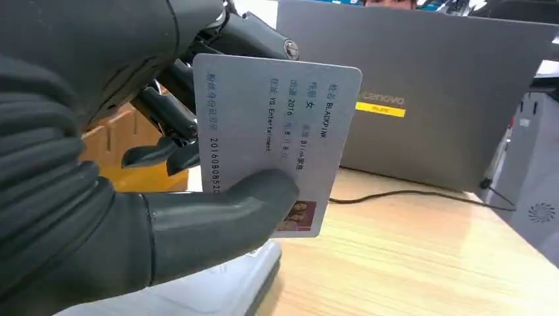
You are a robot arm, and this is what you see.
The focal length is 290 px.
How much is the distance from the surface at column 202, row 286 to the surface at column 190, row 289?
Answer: 0.007 m
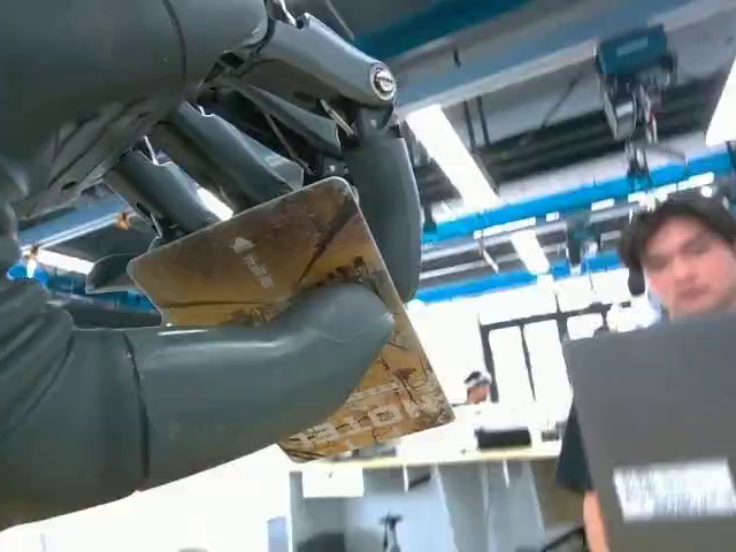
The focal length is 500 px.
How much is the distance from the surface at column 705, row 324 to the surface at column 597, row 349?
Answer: 0.060 m
